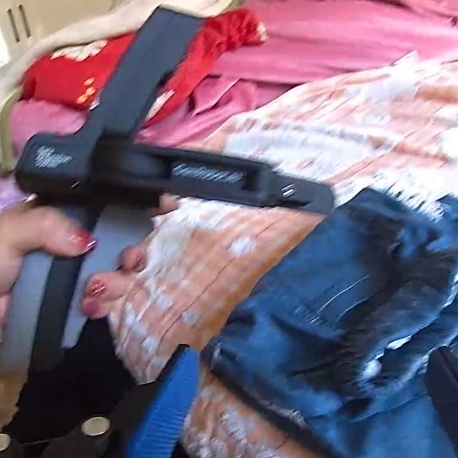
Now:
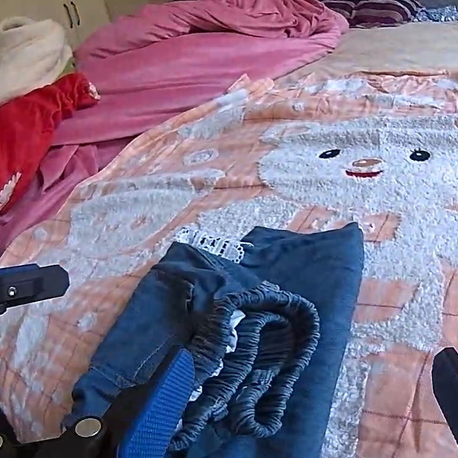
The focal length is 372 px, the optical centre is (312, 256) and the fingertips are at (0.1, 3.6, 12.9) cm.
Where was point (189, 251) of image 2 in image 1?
[387, 199]
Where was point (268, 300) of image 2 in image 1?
out of view
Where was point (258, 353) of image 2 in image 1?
out of view
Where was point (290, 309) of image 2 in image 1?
out of view
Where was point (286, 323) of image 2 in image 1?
out of view
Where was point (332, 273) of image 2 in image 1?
out of view
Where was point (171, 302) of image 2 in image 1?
[365, 244]
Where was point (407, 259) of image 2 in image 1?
out of view
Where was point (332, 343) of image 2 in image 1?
out of view
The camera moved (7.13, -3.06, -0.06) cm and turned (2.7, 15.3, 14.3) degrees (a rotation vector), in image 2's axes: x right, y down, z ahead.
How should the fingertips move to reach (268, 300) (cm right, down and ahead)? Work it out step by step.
In image 1: out of view, so can't triangulate
Depth ~ 21.0 cm
Right of the camera = (x - centre x) * depth / focal length = (268 - 312) * 21.0 / 372 = -2.5 cm
Down from the camera = (y - centre y) * depth / focal length = (300 - 256) * 21.0 / 372 = 2.5 cm
From the fingertips = (right, down, depth) - fingertips = (-2.5, 2.5, 21.0) - (0.1, 3.6, 12.9) = (-2.6, -1.1, 8.1) cm
Between the fingers? no
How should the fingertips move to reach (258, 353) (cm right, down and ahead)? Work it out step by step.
In image 1: out of view, so can't triangulate
Depth ~ 21.4 cm
Right of the camera ~ -3.2 cm
Down from the camera ~ 5.7 cm
From the fingertips = (right, down, depth) - fingertips = (-3.2, 5.7, 21.4) - (0.1, 3.6, 12.9) = (-3.3, 2.1, 8.5) cm
Between the fingers? no
